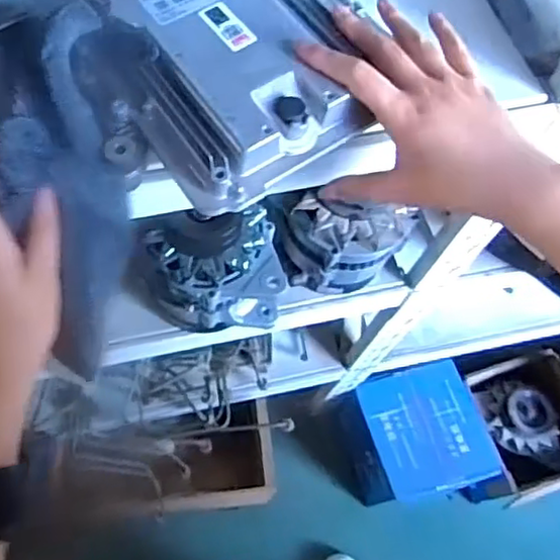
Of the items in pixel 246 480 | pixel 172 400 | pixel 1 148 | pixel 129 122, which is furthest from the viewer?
pixel 246 480

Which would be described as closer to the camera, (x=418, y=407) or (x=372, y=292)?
(x=372, y=292)

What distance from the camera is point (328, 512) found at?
55.71 inches

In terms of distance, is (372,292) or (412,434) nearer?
(372,292)

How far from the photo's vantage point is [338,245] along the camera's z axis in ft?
2.238

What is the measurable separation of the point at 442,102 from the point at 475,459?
1.008m

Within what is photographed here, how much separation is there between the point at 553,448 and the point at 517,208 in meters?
1.129

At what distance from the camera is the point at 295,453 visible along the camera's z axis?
1413mm

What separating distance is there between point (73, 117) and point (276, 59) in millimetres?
131

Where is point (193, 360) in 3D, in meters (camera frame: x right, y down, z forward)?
(-0.140, 0.123, 1.059)

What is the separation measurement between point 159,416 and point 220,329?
0.369 meters

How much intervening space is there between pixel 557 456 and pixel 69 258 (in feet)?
4.075

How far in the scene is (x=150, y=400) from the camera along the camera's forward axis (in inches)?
41.09

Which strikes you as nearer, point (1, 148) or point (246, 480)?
point (1, 148)

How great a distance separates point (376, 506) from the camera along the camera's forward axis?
143.6 centimetres

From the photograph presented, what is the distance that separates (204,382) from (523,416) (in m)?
0.653

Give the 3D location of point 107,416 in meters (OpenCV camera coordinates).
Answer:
(-0.270, 0.209, 1.036)

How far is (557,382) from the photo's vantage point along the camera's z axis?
137.4cm

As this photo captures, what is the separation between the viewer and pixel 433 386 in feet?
4.363

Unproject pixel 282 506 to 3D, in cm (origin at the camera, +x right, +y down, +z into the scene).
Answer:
(-0.3, 43.5, 138.5)

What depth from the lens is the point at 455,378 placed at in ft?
4.461

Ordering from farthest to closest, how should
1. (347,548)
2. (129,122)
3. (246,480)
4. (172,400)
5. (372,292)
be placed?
(347,548) → (246,480) → (172,400) → (372,292) → (129,122)

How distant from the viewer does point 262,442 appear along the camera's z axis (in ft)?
4.051
